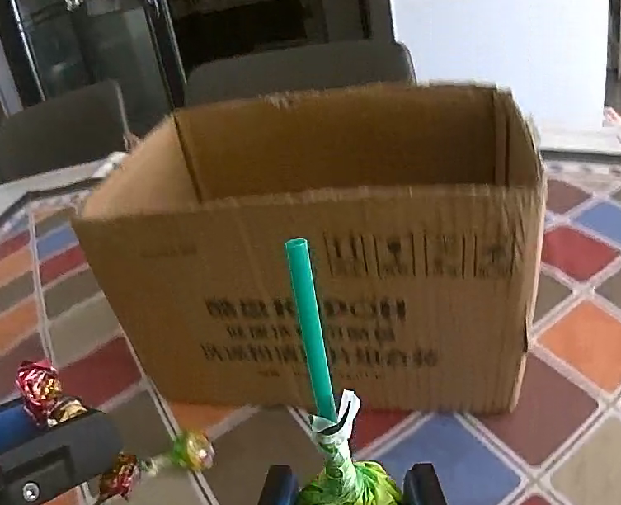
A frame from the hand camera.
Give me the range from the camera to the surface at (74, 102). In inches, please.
36.7 inches
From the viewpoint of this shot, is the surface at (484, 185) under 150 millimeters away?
no
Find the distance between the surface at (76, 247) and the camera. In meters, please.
0.566 meters
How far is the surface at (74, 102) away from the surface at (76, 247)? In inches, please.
20.3 inches
